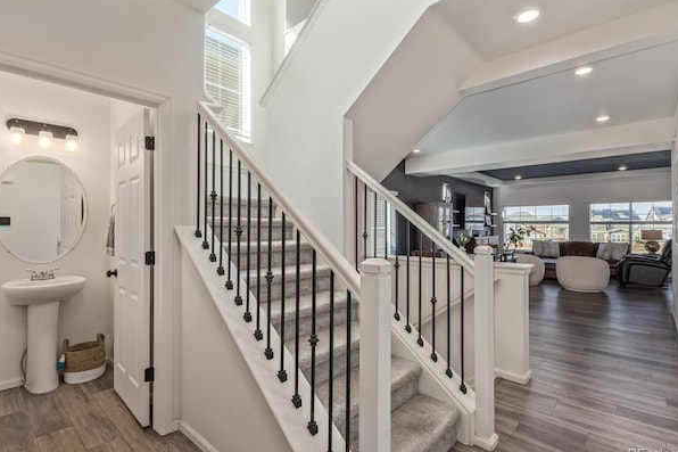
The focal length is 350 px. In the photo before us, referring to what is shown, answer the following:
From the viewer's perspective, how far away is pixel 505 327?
302cm

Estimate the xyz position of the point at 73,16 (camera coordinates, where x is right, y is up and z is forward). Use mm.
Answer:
(-1440, 1135, 1877)

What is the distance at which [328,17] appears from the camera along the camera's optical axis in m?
3.00

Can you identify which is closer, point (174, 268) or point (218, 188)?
point (174, 268)

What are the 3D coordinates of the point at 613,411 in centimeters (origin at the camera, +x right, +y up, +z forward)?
(193, -130, 249)

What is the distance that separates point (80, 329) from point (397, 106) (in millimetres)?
3617

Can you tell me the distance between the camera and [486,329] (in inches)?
81.5

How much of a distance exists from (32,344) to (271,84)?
304cm

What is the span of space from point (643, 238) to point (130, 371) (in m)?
11.6

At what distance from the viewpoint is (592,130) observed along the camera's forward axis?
5.42 meters

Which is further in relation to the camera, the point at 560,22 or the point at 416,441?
the point at 560,22

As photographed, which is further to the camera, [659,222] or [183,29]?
[659,222]

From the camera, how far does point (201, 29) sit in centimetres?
244

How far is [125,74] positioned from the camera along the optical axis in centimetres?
207

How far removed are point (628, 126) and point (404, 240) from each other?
409 cm

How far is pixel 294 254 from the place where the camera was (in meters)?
2.85

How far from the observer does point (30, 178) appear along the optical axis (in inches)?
121

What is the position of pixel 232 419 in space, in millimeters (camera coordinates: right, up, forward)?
(-560, -1016, 1855)

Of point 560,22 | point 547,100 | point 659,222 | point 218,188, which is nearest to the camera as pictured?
point 560,22

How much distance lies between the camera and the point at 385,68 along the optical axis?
271 cm

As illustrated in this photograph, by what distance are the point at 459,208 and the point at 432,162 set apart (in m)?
3.02

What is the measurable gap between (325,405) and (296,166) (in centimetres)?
219

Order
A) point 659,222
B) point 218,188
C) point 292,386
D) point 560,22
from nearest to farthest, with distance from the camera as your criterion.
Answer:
point 292,386, point 560,22, point 218,188, point 659,222
